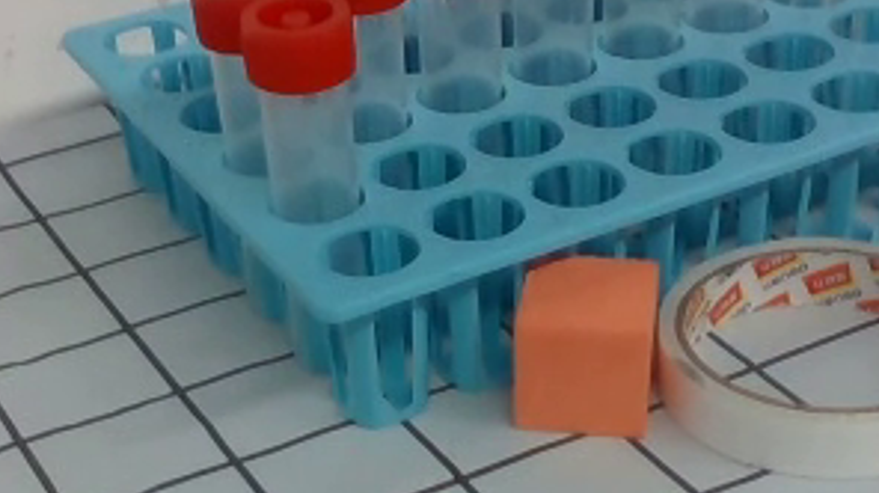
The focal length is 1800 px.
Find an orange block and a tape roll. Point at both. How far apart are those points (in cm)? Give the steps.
Orange block: at (586, 313), depth ≈ 47.9 cm
Tape roll: at (830, 443), depth ≈ 47.2 cm
Gap across the image ≈ 7.2 cm
Depth gap = 47.9 - 47.2 = 0.7 cm
Total distance = √(gap across the image² + depth gap²) = √(7.2² + 0.7²) = 7.2 cm
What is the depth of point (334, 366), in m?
0.505
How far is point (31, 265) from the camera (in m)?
0.583
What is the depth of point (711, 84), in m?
0.566
